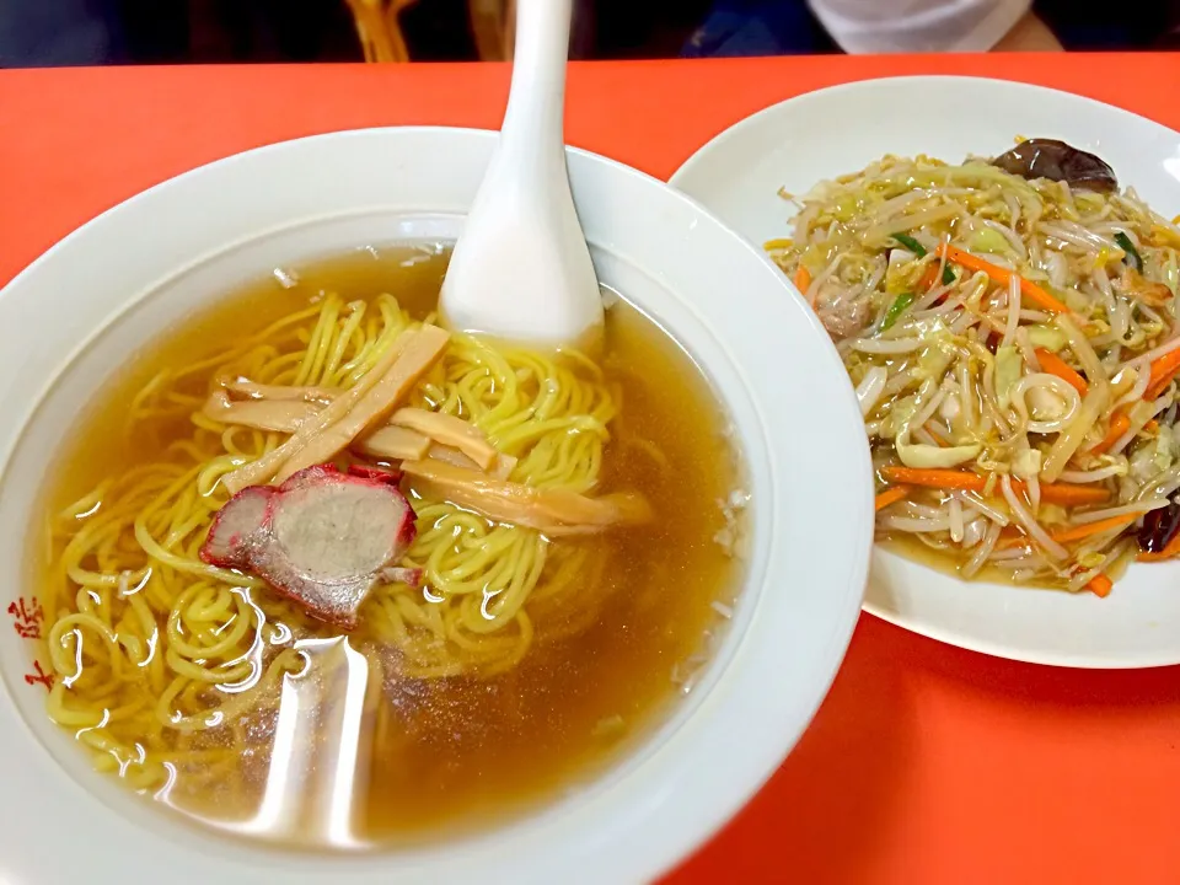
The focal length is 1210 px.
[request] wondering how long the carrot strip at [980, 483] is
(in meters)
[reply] 0.063
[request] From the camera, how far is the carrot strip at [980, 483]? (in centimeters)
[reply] 33.2
